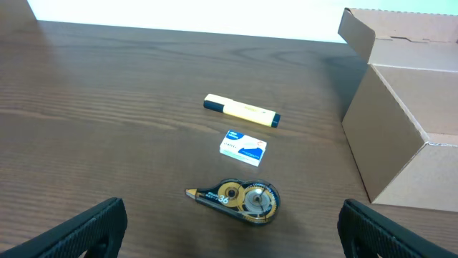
remaining stroke from the gripper tips to the yellow highlighter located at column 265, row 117:
239 mm
the yellow highlighter lateral position vs fingertips:
right: 50 mm
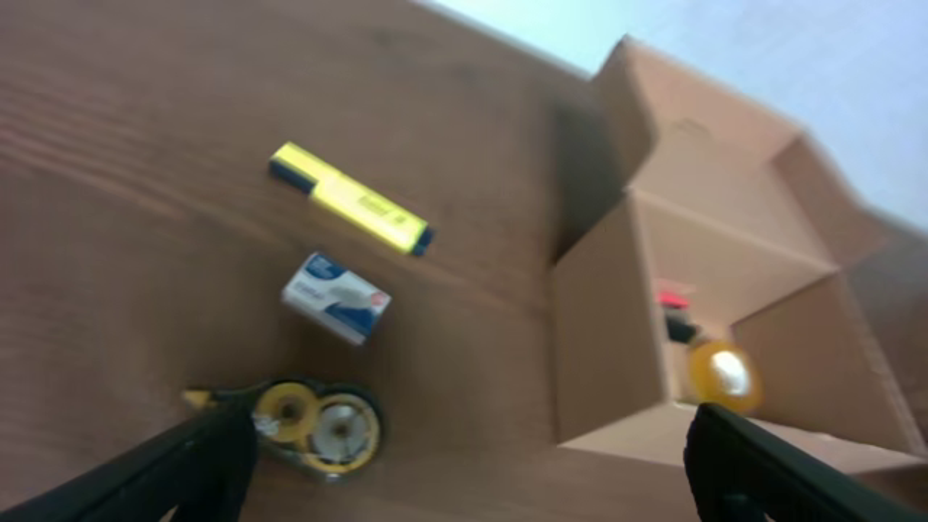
remaining stroke from the gripper tips to the yellow highlighter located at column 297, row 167:
230 mm
the yellow highlighter lateral position vs fingertips:
left: 110 mm
